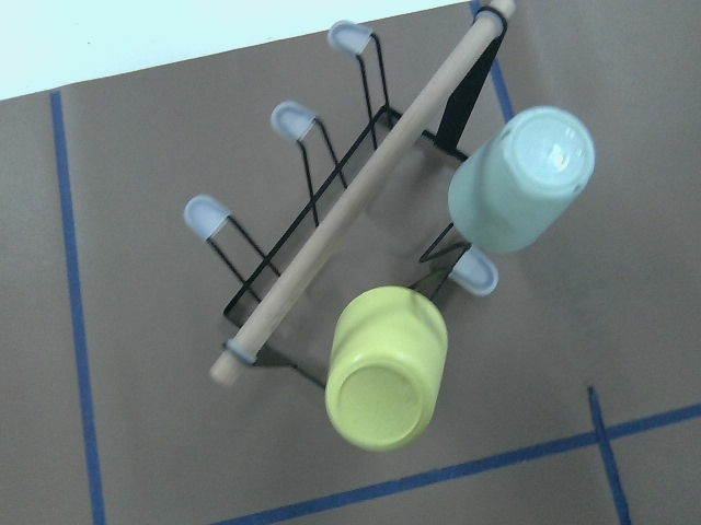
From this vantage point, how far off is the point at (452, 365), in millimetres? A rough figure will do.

430 mm

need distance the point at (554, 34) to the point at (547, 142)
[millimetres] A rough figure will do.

295 mm

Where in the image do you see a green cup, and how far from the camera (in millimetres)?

(514, 182), 262 mm

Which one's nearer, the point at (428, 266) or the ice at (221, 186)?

not in the image

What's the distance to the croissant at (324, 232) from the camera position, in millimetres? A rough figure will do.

not in view

